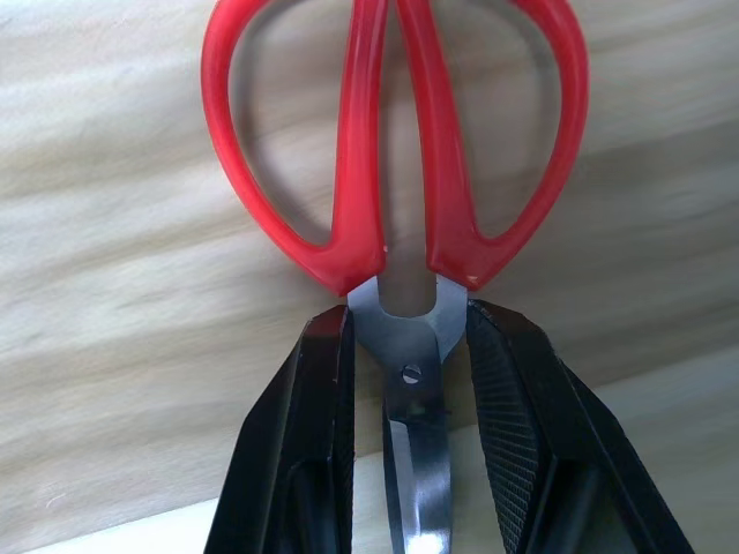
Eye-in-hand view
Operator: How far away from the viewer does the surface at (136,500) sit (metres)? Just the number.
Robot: 0.098
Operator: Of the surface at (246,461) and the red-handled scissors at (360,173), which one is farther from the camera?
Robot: red-handled scissors at (360,173)
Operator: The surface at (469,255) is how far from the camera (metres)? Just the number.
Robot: 0.092
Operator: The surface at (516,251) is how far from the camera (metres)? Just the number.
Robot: 0.094
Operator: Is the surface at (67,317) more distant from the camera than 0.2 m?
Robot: no
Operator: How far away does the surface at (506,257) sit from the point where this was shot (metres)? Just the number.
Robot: 0.093
